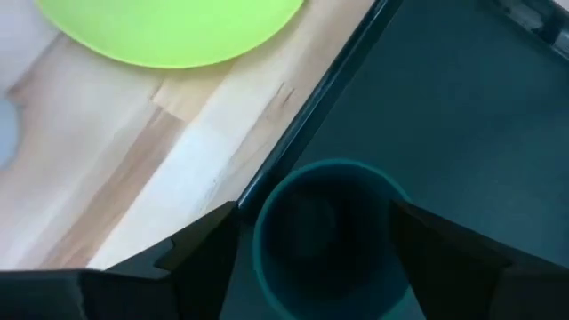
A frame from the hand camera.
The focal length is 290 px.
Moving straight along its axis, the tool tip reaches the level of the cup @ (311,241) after 0.104 metres.
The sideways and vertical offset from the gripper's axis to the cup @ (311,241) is 0.010 metres right and 0.086 metres down.
